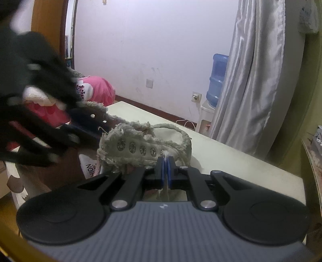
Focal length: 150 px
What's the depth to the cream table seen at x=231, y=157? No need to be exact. 29 centimetres
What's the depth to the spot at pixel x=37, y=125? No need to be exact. 8 centimetres
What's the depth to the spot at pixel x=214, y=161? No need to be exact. 28 centimetres
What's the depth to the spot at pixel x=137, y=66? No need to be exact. 156 centimetres
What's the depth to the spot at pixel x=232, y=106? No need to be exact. 82 centimetres
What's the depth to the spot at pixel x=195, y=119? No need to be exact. 145 centimetres
